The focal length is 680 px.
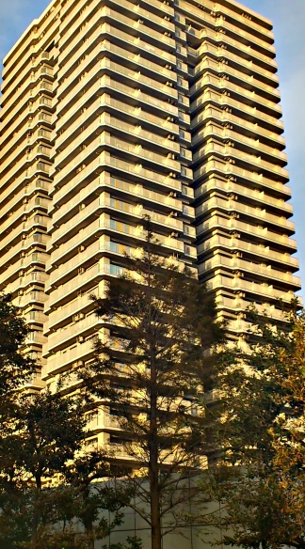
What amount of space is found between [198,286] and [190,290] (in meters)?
1.07

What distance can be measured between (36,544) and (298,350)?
13.9 meters

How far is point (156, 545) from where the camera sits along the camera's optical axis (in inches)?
1034

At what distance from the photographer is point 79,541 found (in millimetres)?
28747

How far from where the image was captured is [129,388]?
29219 mm

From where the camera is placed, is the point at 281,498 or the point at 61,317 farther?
the point at 61,317

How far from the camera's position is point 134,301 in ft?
98.6

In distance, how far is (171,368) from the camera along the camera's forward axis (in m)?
28.8

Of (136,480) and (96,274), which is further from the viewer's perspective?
(96,274)

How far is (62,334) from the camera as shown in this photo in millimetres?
71798

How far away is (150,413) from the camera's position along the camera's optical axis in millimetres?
28247

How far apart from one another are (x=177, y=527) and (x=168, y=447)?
4.90 m

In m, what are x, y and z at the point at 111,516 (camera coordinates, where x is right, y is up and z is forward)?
(-2.10, -12.43, 34.65)

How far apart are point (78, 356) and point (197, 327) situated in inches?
1502

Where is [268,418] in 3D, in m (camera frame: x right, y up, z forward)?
(4.17, -5.19, 24.43)

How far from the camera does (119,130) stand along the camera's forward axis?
7697 centimetres

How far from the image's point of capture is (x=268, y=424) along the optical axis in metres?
24.2

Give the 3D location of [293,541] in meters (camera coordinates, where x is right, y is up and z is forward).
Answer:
(4.67, -8.89, 22.56)

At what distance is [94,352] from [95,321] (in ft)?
114

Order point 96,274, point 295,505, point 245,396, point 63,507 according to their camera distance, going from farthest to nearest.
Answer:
point 96,274, point 63,507, point 245,396, point 295,505

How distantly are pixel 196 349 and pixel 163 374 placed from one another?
186 centimetres

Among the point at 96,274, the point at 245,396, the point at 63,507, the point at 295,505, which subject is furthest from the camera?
the point at 96,274

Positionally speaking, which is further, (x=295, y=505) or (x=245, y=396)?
(x=245, y=396)
